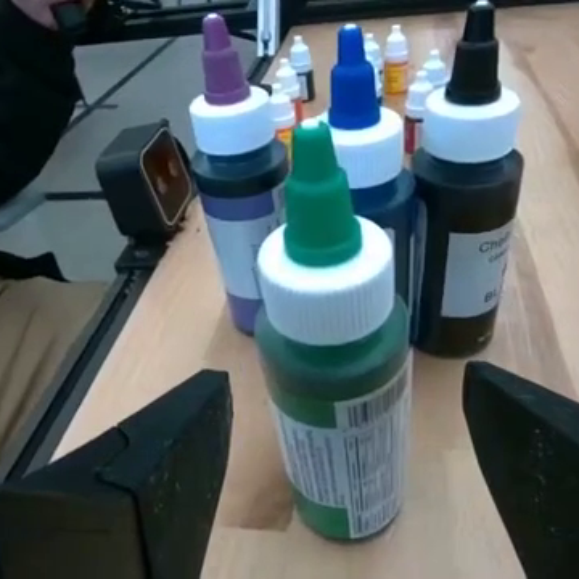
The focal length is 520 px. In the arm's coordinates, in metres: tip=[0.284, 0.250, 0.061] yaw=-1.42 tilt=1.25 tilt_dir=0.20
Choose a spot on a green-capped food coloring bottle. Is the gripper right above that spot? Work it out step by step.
Green-capped food coloring bottle: at (333, 362)
Going straight down, the gripper lands at: (351, 380)
Error right in the picture ≈ -0.003 m
Error up in the picture ≈ -0.001 m
Picture right, in the arm's axes = (cos(yaw), sin(yaw)) = (cos(-1.42), sin(-1.42)) = (0.150, -0.989)
Picture up, in the arm's axes = (-sin(yaw), cos(yaw)) = (0.989, 0.150)
Move = error right × picture right + error up × picture up = -0.003 × (0.150, -0.989) + (-0.001) × (0.989, 0.150) = (-0.001, 0.003) m
New position = tip + move = (0.284, 0.250) + (-0.001, 0.003) = (0.283, 0.253) m
Distance to move = √((-0.001)² + 0.003²) = 0.003 m
Lined up (within 0.02 m)? 0.003 < 0.02, so yes
